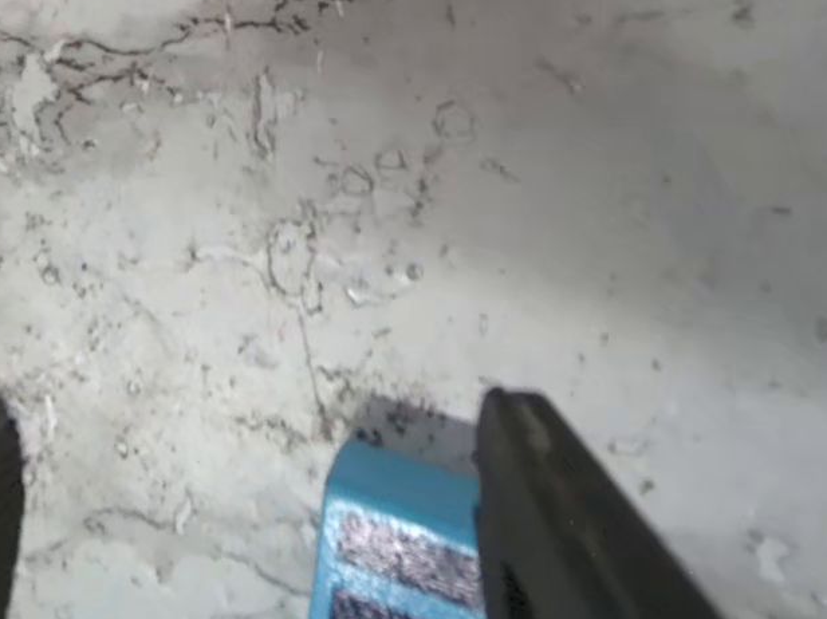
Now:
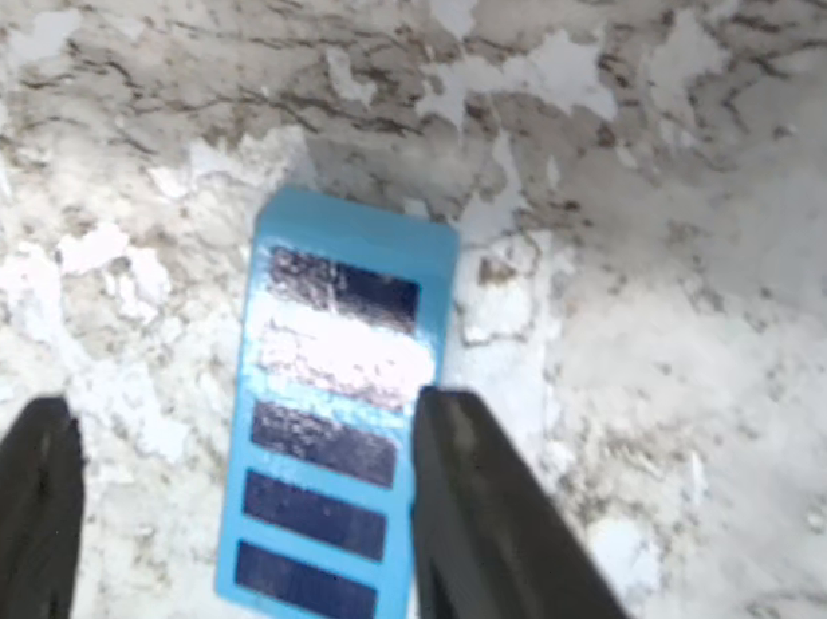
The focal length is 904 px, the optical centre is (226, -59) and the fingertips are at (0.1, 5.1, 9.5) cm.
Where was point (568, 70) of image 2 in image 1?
out of view
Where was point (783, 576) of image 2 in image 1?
[105, 495]
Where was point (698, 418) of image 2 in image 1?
[49, 368]
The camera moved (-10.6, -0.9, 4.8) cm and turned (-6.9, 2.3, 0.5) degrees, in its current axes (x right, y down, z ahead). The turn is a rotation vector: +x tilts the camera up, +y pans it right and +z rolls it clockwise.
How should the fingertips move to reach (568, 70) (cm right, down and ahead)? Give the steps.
In image 1: out of view, so can't triangulate
Depth ≈ 12.8 cm
Right of the camera = (x - centre x) * depth / focal length = (568 - 226) * 12.8 / 904 = 4.8 cm
Down from the camera = (y - centre y) * depth / focal length = (70 - (-59)) * 12.8 / 904 = 1.8 cm
Offset = (right, down, depth) - fingertips = (4.8, 1.8, 12.8) - (0.1, 5.1, 9.5) = (4.7, -3.3, 3.3) cm
Between the fingers? no
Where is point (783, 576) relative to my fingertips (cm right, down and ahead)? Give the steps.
In image 1: (105, 495)
Lens distortion: small
Without the rotation = (105, 495) rotated by (6.9, -2.3, -0.5) degrees = (81, 359)
Parallax in x = 81 - 783 = -702 px
Pixels from centre = 81 - 226 = -145 px
Depth = (focal length * move right - pixels from centre * move ahead) / parallax = (904 * (-10.6) - (-145) * 4.8) / (-702) = (-9582.4 - (-696)) / (-702) = -8886.4 / (-702) = 12.7 cm
Right of the camera ≈ 7.9 cm
Down from the camera ≈ 8.4 cm
Offset = (right, down, depth) - fingertips = (7.9, 8.4, 12.7) - (0.1, 5.1, 9.5) = (7.8, 3.3, 3.2) cm
Between the fingers? no
